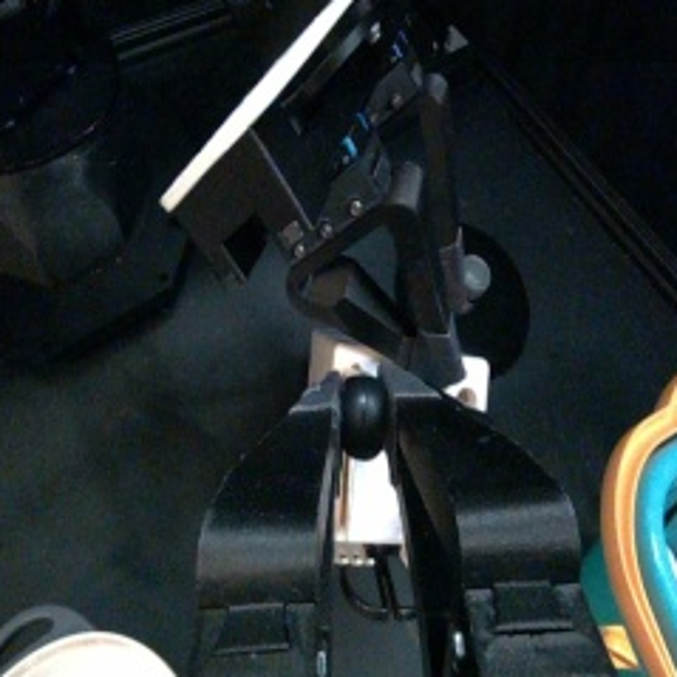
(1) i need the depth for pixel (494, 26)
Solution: 0.469 metres
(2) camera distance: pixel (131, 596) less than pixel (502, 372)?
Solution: Yes
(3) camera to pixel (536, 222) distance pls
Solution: 0.426 metres
